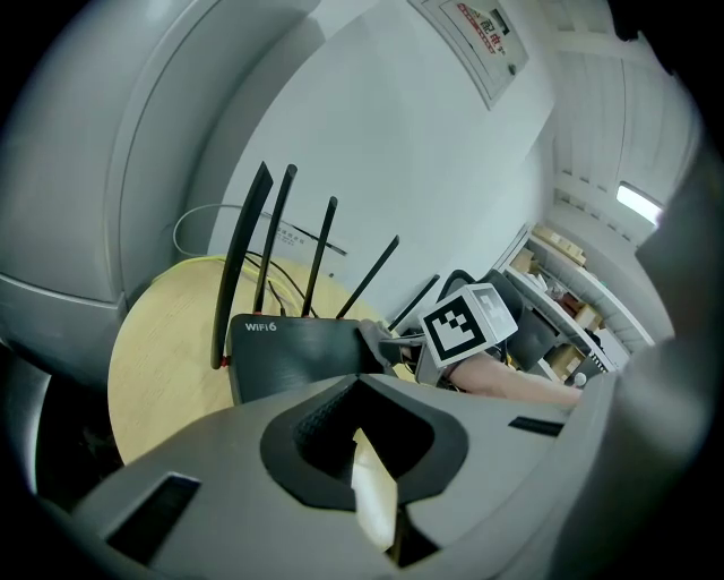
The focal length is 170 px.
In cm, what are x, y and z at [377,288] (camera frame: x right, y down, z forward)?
(8.0, 0.9, 75.9)

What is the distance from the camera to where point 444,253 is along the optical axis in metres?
0.789

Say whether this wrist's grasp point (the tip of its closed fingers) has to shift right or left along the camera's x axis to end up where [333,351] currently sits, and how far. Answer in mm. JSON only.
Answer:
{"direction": "left", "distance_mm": 48}

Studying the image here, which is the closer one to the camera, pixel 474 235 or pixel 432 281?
pixel 432 281

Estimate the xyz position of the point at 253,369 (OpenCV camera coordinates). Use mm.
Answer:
(-110, 88, 151)

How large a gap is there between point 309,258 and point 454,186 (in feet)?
2.028

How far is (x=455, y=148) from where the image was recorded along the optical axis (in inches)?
18.41

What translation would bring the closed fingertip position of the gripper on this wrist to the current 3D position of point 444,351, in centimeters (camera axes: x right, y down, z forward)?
(8.0, 1.5, 5.1)

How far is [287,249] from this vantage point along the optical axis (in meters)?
0.480

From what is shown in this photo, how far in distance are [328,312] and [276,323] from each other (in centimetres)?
18.6

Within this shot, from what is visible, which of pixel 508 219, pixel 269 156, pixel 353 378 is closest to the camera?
pixel 353 378

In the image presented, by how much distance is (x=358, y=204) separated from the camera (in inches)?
19.50

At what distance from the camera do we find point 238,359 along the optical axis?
5.83 inches

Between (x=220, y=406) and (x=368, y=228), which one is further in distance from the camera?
(x=368, y=228)

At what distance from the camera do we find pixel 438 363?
163 mm

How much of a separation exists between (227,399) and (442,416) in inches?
8.39

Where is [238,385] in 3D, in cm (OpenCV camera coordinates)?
(-11.7, 9.6, 13.0)

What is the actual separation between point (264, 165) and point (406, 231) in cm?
60.6

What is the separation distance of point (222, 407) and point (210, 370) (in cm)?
4.6

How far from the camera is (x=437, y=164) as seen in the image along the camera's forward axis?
1.609 feet

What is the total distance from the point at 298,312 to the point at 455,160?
726 mm

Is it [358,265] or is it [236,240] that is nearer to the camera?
[236,240]

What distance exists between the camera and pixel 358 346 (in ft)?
0.953

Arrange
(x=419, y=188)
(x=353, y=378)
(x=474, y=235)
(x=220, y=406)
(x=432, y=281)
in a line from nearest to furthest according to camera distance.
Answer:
1. (x=353, y=378)
2. (x=220, y=406)
3. (x=432, y=281)
4. (x=419, y=188)
5. (x=474, y=235)

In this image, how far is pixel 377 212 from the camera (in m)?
0.534

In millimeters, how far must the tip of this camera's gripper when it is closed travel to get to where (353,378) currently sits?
18

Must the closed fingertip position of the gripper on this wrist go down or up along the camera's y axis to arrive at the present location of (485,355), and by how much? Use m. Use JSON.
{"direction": "down", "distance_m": 0.024}
